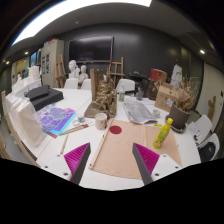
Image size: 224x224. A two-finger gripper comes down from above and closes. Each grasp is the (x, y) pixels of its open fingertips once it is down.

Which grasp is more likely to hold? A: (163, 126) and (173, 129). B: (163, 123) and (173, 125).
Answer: B

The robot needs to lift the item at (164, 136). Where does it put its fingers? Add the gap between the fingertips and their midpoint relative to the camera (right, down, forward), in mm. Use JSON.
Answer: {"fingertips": [[163, 123], [173, 126]], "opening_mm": 63, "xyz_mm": [313, 74, 406]}

